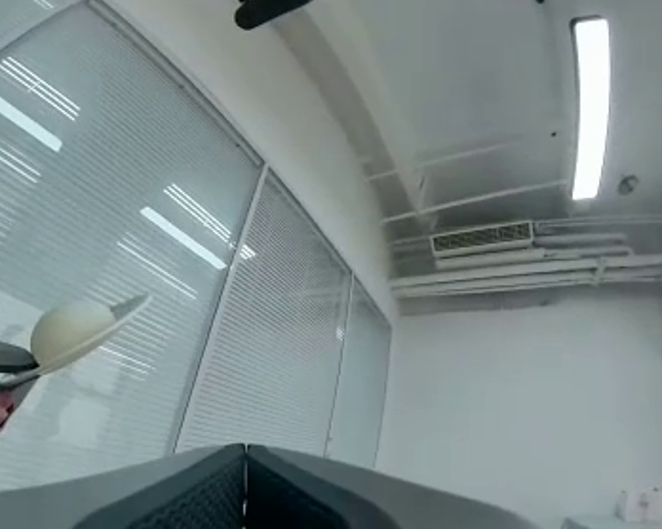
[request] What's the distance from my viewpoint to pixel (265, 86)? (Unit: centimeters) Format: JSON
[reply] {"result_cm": 154.3}
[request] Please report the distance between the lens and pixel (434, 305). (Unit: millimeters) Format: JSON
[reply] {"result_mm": 3214}
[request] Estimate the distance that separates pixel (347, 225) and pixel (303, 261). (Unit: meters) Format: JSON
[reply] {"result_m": 0.712}
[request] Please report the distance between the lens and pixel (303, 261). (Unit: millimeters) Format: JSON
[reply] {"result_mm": 1626}
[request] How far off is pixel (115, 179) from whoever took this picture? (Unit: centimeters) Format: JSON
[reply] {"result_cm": 72.2}
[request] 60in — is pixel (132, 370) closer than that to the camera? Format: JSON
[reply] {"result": true}
